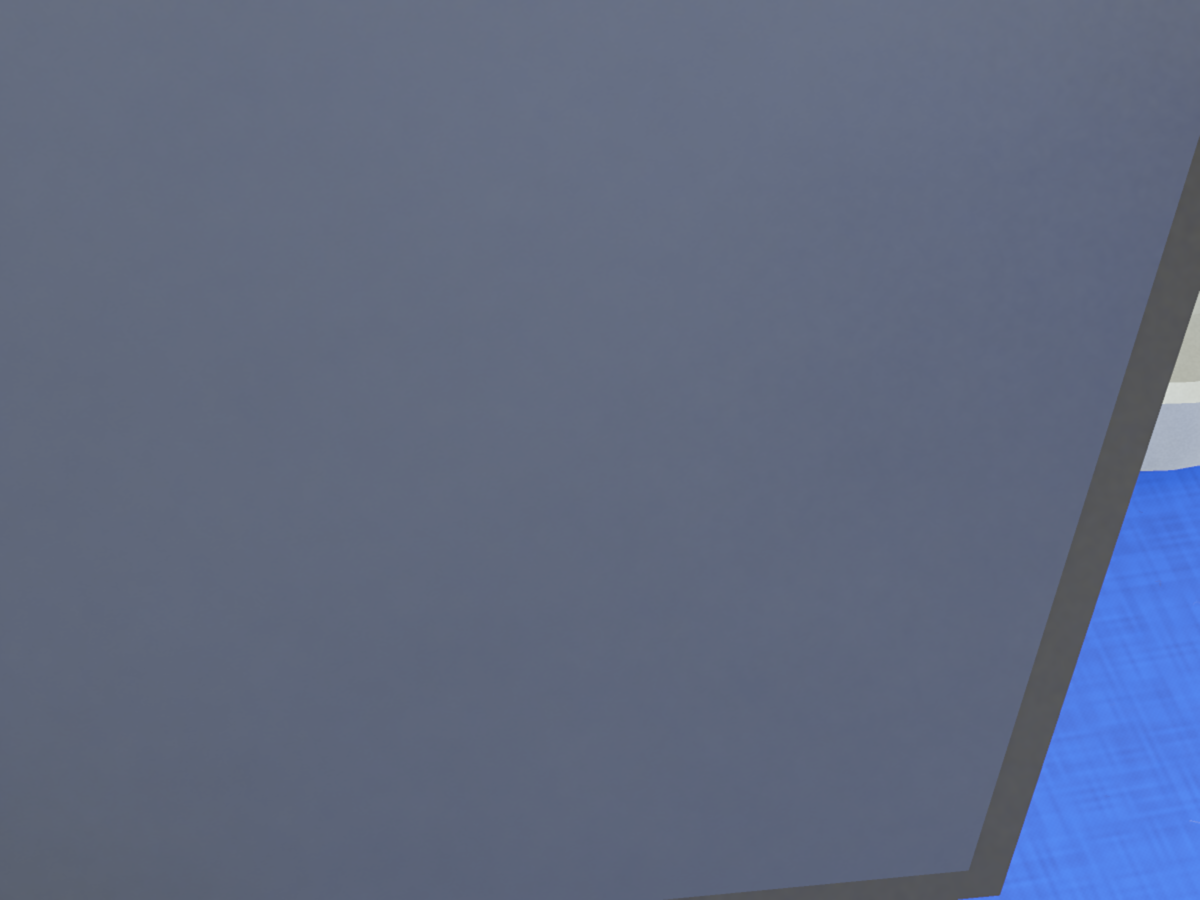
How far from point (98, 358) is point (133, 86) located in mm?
55

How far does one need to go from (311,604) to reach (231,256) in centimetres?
8.4

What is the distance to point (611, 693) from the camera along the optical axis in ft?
1.85

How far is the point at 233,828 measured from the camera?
0.57 meters

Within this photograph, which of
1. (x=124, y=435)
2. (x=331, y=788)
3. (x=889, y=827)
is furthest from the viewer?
(x=889, y=827)

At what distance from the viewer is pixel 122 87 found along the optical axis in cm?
44.1

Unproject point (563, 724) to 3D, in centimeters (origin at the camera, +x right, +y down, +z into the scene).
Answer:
(-0.7, 5.0, 57.0)

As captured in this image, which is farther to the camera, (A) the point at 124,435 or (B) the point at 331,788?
(B) the point at 331,788

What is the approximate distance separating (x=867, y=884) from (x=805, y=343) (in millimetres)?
163

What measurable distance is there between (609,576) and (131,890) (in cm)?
11.6

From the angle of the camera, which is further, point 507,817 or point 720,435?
point 507,817

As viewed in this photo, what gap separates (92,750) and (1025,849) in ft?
0.99

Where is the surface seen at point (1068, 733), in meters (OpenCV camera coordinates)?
(0.121, 0.073, 0.801)

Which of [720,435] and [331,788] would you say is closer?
[720,435]

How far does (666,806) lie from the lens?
0.59m

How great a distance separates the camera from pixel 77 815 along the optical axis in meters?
0.56

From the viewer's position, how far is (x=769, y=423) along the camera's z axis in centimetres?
51.9

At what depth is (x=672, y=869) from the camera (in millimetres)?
611

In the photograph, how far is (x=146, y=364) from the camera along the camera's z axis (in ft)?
1.58

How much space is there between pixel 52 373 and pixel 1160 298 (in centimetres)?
18.1

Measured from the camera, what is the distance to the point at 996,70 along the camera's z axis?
46.9 cm

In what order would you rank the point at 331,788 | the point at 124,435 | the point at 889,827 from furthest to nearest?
the point at 889,827 > the point at 331,788 > the point at 124,435

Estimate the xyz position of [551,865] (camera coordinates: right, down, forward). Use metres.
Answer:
(-0.009, 0.080, 0.602)
